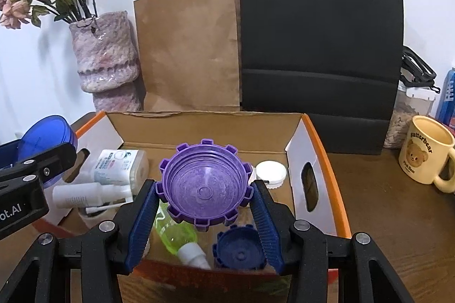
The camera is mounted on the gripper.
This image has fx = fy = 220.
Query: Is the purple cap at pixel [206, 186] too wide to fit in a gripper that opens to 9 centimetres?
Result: No
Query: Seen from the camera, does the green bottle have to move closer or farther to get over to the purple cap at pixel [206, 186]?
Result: Closer
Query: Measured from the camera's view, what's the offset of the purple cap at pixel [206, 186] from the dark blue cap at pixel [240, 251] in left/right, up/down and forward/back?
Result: Left 3.3 centimetres, then up 8.7 centimetres, then back 6.2 centimetres
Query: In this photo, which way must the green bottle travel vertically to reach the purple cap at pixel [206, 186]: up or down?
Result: Up
